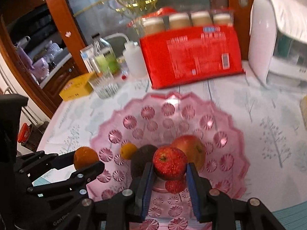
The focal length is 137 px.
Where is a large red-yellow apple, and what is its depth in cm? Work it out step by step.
Pixel: (192, 147)
Edges: (179, 136), (204, 162)
Apparent size = sqrt((204 - 179)**2 + (162 - 136)**2) = 36 px
Physical size ~ 5.8 cm
Distance from the camera = focal length * physical size / apparent size = 137 * 5.8 / 36 = 22.1 cm
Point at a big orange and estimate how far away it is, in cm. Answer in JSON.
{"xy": [85, 157], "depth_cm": 15.4}
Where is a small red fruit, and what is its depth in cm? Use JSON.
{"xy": [175, 185], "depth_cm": 20.4}
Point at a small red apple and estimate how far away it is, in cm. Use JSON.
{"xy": [170, 162], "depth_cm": 11.4}
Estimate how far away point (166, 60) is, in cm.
31.4
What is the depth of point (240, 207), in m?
0.065
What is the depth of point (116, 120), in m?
0.270
